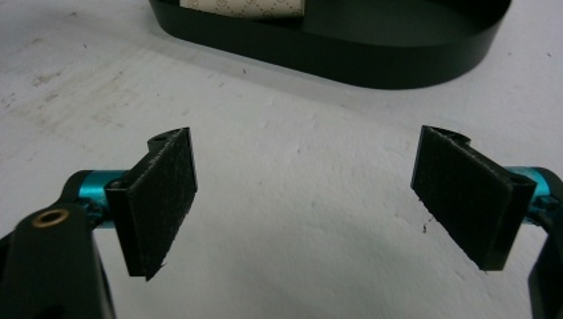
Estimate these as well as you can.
Given 9 cm, is the point at (295, 223) nearer the camera than that? Write 1 for yes and 0 for no.
0
Can you measure the point at (421, 273) to the point at (88, 71)?
26.1 cm.
What's the z-distance of the point at (365, 253) from the camera?
11.8 cm.
Which lies at the greater depth: the point at (522, 302) or the point at (238, 51)?
The point at (238, 51).
Using depth, how far is the point at (365, 253) from the point at (238, 51)?
16.9 cm.
So how far away from us is the point at (161, 282) in this picture?
11.8 cm.
